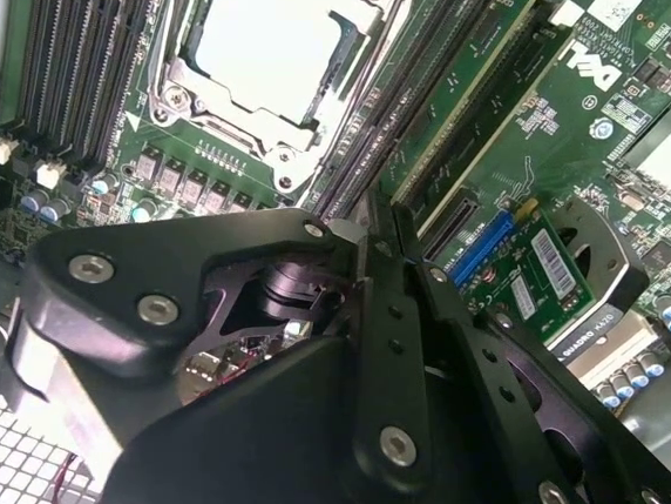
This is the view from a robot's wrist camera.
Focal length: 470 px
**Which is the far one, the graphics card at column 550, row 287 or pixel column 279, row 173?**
Pixel column 279, row 173

